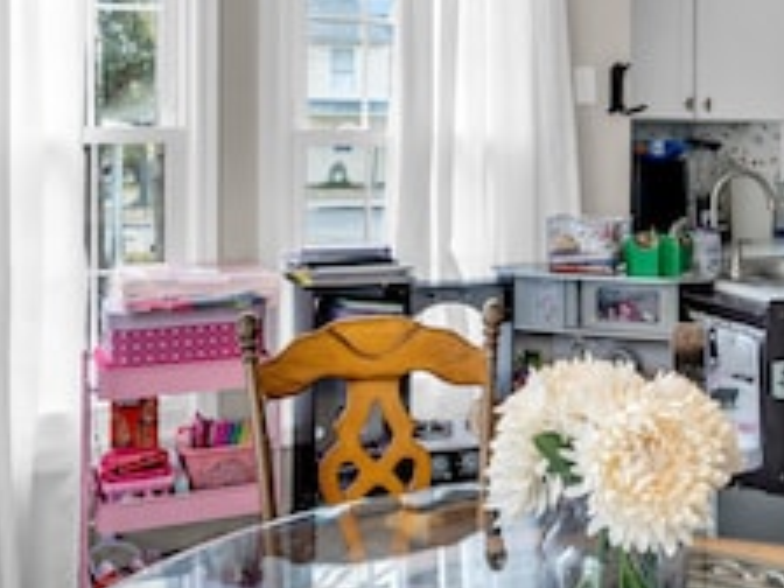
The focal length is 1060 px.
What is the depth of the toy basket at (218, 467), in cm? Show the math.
Opposite edges: (182, 470), (256, 464)
Real span ≈ 19.7 cm
Span in the image = √((256 - 182)² + (470 - 464)²) = 74 px
Depth = focal length · real span / span in the image = 1060 · 19.7 / 74 = 282.2 cm
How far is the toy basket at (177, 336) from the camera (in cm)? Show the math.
Opposite edges: (98, 348), (240, 339)
Real span ≈ 36.0 cm
Span in the image = √((240 - 98)² + (348 - 339)²) = 142 px
Depth = focal length · real span / span in the image = 1060 · 36.0 / 142 = 268.7 cm
